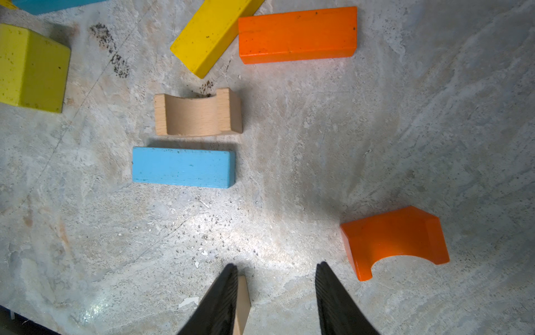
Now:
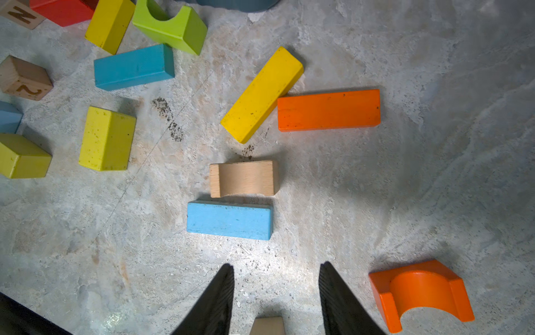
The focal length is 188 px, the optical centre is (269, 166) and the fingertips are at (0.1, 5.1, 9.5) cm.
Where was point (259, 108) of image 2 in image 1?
[217, 30]
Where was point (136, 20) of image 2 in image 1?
out of view
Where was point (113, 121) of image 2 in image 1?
[33, 44]
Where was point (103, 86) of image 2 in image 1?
[24, 7]
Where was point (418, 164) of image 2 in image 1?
[397, 101]
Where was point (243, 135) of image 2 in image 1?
[197, 64]
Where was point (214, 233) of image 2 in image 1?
[165, 182]
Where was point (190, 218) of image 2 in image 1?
[135, 165]
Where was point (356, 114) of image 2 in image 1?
[329, 37]
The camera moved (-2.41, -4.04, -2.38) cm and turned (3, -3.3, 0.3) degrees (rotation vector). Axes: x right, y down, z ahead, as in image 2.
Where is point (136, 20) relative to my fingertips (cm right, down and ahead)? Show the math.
Same point in image 1: out of view, so can't triangulate
Depth by eye ≈ 18.6 cm
Right of the camera ≈ -13.3 cm
Down from the camera ≈ -13.5 cm
Offset = (right, down, depth) - fingertips = (-13.3, -13.5, 18.6) - (0.1, 5.1, 9.5) = (-13.4, -18.6, 9.1) cm
Between the fingers? no
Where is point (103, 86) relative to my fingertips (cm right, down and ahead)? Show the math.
Same point in image 1: (24, 7)
Lens distortion: small
With the camera's turn undone = (24, 7) rotated by (-3, 3.3, -0.3) degrees = (59, 34)
Disparity in y = 34 - 86 = -52 px
Pixels from centre = 34 - 166 = -132 px
Depth = (focal length · move down - pixels from centre · move ahead) / disparity = (188 · (-4.04) - (-132) · (-2.38)) / (-52) = (-759.52 - 314.16) / (-52) = -1073.68 / (-52) = 20.6 cm
Right of the camera ≈ -18.4 cm
Down from the camera ≈ -8.1 cm
Offset = (right, down, depth) - fingertips = (-18.4, -8.1, 20.6) - (0.1, 5.1, 9.5) = (-18.5, -13.2, 11.1) cm
Between the fingers? no
